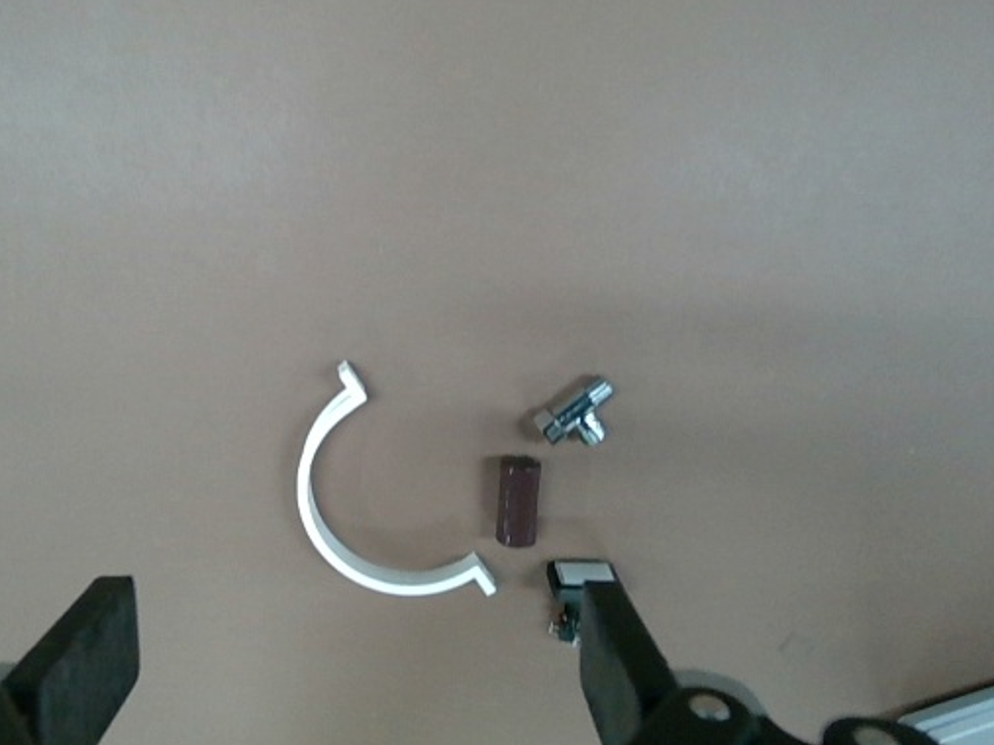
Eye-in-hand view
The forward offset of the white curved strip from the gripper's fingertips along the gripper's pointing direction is 380 mm.
